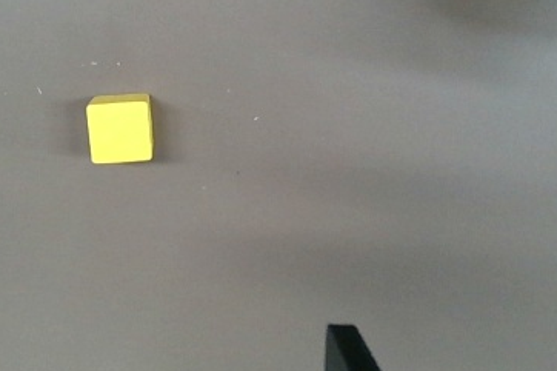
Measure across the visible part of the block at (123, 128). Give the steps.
True span ≈ 5.4 cm
Opposite edges: (87, 130), (155, 127)
Span in the image = sqrt((155 - 87)^2 + (130 - 127)^2) = 68 px
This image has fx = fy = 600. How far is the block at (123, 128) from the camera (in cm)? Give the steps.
Depth = focal length * true span / span in the image = 600 * 5.4 / 68 = 47.6 cm
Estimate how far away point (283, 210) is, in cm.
55.0
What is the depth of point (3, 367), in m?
0.579
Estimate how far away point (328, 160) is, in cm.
54.2
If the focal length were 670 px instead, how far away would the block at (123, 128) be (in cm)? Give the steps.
Depth = focal length * true span / span in the image = 670 * 5.4 / 68 = 53.2 cm
